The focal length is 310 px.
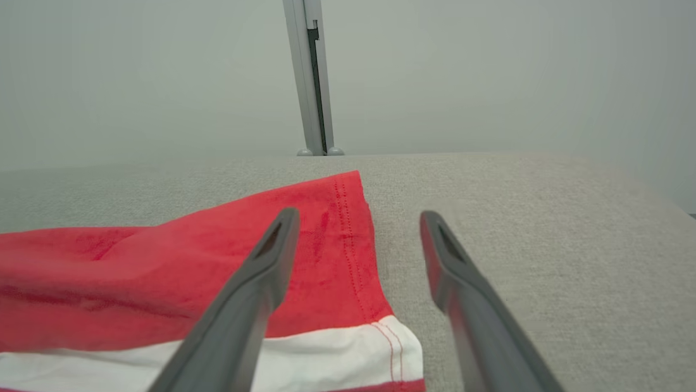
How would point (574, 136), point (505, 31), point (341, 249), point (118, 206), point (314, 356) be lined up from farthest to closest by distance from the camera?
1. point (574, 136)
2. point (505, 31)
3. point (118, 206)
4. point (341, 249)
5. point (314, 356)

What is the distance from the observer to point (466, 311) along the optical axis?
0.07 m

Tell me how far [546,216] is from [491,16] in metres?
0.45

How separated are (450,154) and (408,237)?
0.19 metres

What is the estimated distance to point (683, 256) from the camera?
0.21 meters

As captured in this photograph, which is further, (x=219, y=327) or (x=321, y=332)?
(x=321, y=332)

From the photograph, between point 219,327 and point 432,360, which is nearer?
point 219,327

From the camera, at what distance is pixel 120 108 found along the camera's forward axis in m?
0.70

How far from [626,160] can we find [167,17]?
3.229ft

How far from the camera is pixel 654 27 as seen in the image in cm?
50.8

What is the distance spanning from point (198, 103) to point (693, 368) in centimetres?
79.2

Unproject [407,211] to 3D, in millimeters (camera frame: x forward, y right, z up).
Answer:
(278, 54, -14)

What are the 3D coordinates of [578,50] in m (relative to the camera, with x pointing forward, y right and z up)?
(0.548, 0.429, 0.272)

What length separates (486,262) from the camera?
0.22m

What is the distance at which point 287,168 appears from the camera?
1.267 ft

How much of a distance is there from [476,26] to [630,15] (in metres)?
0.27

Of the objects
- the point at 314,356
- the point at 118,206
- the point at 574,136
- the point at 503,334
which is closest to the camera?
the point at 503,334

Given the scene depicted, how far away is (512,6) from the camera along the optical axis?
53.0 cm

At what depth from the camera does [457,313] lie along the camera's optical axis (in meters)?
0.07

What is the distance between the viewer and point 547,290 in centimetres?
19.7

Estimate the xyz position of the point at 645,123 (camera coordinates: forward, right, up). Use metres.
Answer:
(0.591, 0.610, 0.149)

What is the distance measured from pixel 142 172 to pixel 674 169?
101.4 cm

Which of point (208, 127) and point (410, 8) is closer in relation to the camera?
point (410, 8)
